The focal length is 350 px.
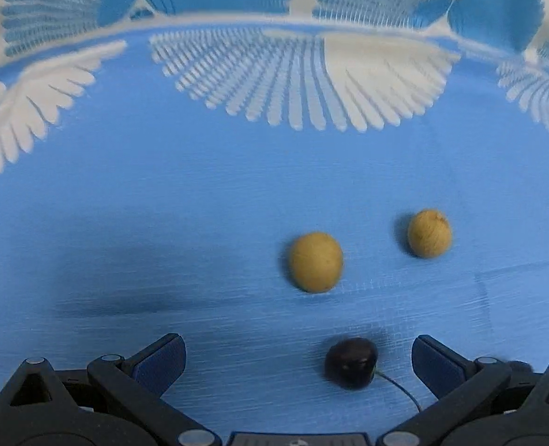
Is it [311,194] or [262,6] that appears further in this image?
[262,6]

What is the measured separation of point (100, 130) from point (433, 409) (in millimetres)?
245

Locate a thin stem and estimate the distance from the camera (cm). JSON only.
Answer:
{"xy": [402, 388], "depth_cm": 14.9}

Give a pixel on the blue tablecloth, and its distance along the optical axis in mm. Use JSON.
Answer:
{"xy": [123, 203], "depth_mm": 192}

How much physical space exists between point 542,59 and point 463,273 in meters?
0.365

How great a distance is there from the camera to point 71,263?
0.173m

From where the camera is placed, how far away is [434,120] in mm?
239

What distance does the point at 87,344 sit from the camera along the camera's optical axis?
6.04 inches

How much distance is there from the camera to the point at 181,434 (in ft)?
0.194

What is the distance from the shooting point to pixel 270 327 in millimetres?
163

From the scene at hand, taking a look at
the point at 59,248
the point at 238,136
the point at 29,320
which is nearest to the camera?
the point at 29,320

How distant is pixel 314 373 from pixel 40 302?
154 millimetres

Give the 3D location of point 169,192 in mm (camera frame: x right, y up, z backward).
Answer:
(-61, 18, -197)

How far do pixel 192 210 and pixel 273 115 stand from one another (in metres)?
0.087

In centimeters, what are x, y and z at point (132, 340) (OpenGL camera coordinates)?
(-7.2, -5.7, -15.7)

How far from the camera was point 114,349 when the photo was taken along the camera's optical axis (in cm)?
15.3

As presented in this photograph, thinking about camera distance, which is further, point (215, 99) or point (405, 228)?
point (215, 99)

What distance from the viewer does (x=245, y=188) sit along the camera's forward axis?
0.200 metres

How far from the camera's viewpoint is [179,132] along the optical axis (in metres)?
0.218
